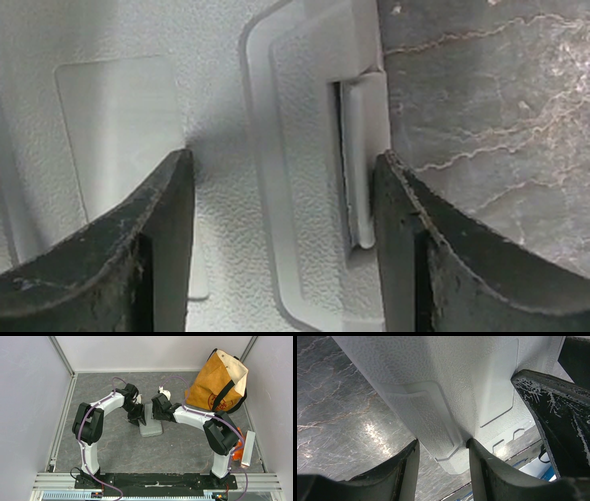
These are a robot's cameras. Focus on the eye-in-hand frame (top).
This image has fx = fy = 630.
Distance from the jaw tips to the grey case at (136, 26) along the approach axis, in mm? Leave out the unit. 23
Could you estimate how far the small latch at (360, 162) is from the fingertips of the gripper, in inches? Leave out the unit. 0.7
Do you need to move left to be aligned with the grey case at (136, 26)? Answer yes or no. yes
